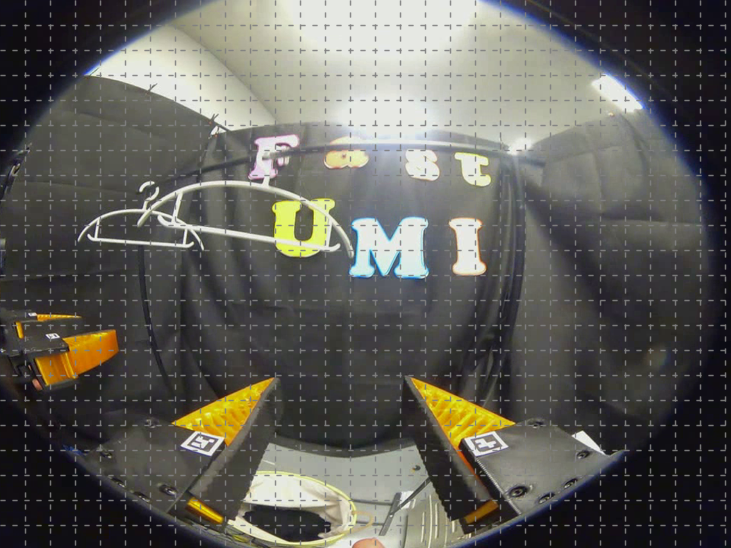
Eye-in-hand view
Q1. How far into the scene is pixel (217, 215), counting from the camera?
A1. 104.3 cm

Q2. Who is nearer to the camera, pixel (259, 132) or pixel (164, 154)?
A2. Pixel (164, 154)

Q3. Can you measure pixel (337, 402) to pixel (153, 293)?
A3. 101.3 cm

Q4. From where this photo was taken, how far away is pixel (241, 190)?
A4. 108.2 cm

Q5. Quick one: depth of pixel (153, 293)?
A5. 77.8 cm

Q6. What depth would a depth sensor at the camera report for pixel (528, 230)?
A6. 85.0 cm

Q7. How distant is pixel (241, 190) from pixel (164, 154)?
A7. 56.0 cm

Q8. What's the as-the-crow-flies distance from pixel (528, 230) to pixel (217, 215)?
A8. 145.5 cm

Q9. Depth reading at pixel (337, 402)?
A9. 95.1 cm

